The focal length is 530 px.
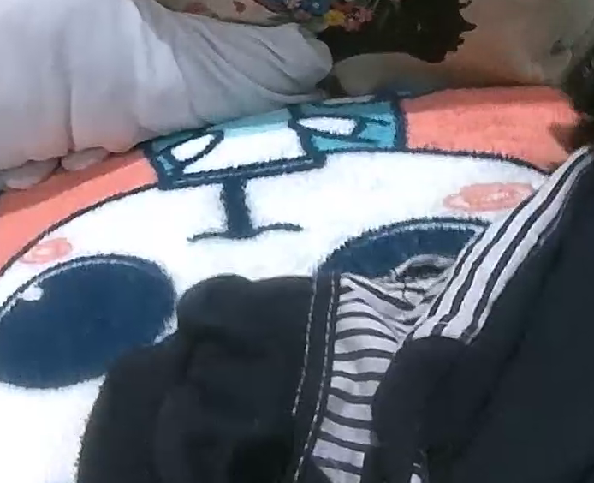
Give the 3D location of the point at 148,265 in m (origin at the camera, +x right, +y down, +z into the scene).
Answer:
(-0.073, 0.010, 0.250)

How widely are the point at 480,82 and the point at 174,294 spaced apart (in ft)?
0.85

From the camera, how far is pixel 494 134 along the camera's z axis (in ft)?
0.97

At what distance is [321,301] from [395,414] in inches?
1.70

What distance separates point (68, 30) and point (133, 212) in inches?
4.73

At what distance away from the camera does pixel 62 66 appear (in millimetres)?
285

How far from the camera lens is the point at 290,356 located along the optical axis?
0.14 m

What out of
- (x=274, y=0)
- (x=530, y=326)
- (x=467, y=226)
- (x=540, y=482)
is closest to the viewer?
(x=540, y=482)

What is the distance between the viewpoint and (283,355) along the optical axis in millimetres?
144

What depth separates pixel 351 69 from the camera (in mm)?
349

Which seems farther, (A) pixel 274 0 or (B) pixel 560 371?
(A) pixel 274 0

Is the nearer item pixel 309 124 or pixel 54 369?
pixel 54 369

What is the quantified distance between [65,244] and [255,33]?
6.80 inches

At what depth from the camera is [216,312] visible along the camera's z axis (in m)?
0.15

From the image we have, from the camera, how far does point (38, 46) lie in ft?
0.90

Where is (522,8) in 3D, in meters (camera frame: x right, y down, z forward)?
(0.136, -0.158, 0.298)

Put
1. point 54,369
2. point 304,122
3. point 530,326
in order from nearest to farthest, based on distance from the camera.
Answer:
point 530,326 < point 54,369 < point 304,122

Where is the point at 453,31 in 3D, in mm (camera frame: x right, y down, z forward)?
(92, -137, 309)

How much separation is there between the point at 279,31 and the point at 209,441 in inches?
10.67

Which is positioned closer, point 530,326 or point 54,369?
point 530,326

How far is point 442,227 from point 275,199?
0.289 ft

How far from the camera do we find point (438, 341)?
13.3cm

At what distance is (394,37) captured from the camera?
31.7 cm
